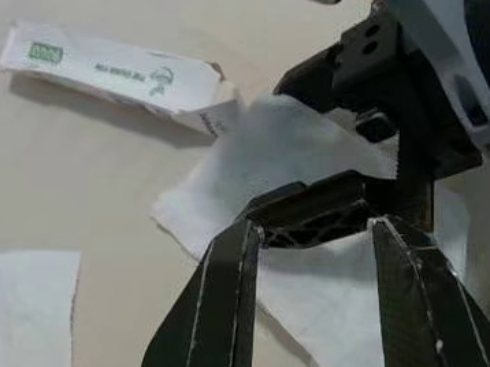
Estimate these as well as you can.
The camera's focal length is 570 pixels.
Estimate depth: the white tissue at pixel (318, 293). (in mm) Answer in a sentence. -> The white tissue at pixel (318, 293) is at a depth of 235 mm.
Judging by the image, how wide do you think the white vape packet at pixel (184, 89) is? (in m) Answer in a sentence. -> Measured across, the white vape packet at pixel (184, 89) comes to 0.032 m.
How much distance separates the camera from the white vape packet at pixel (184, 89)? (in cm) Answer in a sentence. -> The camera is separated from the white vape packet at pixel (184, 89) by 28.7 cm.
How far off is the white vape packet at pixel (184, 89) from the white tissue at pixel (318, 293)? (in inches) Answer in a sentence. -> The straight-line distance between the white tissue at pixel (318, 293) and the white vape packet at pixel (184, 89) is 4.9 in.
